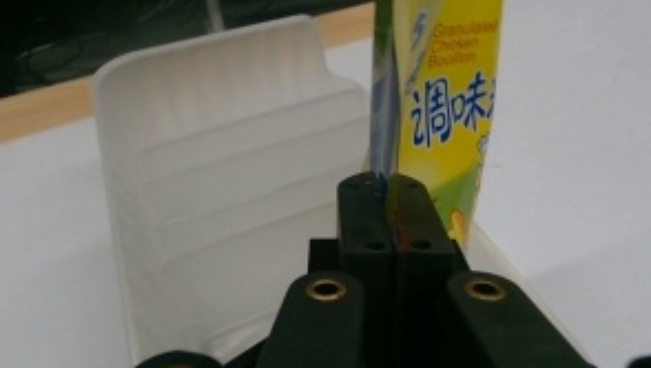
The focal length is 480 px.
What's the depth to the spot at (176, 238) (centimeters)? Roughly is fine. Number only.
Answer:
21
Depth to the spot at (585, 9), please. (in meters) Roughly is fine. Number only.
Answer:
0.45
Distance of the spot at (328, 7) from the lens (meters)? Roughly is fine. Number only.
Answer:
1.77
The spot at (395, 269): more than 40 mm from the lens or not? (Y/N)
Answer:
Y.
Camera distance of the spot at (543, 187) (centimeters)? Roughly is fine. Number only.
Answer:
30
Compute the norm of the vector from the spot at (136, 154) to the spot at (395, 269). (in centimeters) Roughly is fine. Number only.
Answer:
19
